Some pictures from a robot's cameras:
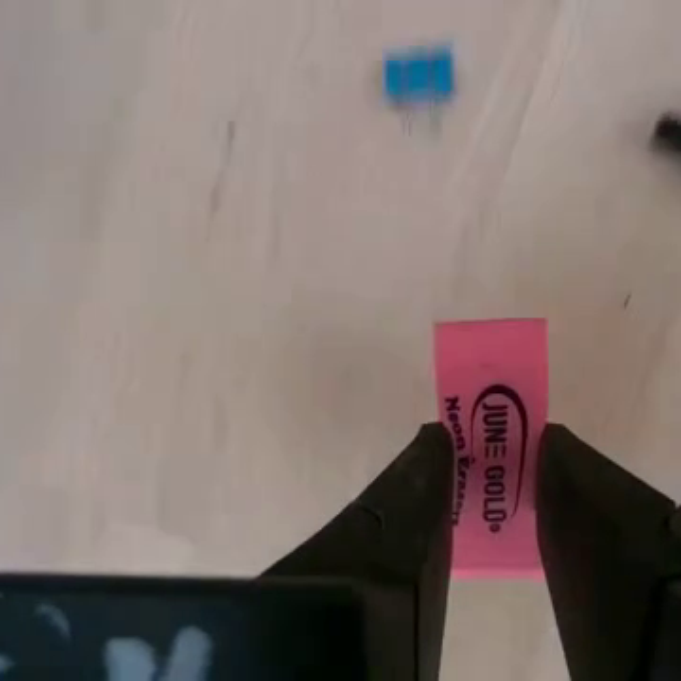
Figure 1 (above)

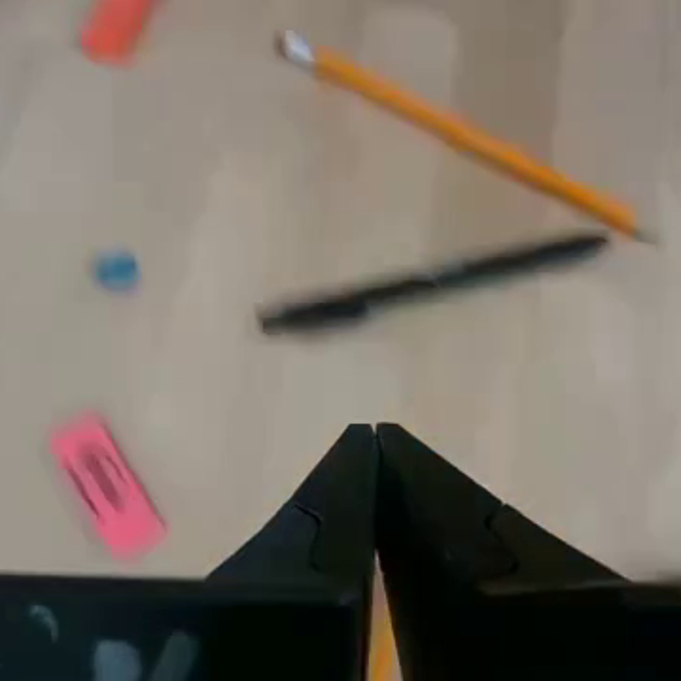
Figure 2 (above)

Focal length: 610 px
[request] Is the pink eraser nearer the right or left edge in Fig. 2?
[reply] left
